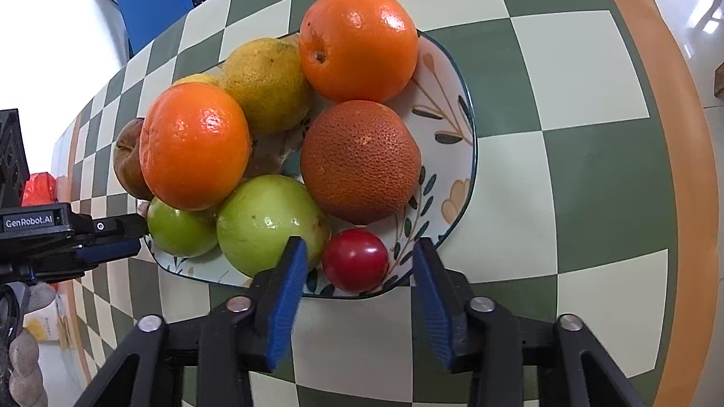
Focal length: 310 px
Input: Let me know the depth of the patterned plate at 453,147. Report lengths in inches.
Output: I'd estimate 5.4 in.
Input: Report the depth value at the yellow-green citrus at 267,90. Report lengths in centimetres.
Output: Roughly 14.8 cm from the viewpoint.
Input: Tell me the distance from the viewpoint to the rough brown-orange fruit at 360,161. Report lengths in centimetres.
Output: Roughly 11.9 cm from the viewpoint.
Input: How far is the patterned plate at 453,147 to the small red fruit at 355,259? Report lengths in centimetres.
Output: Around 6.7 cm.
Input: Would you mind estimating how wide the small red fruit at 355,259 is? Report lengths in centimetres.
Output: It measures about 2.9 cm.
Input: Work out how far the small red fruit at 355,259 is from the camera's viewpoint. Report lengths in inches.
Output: Roughly 4.9 in.
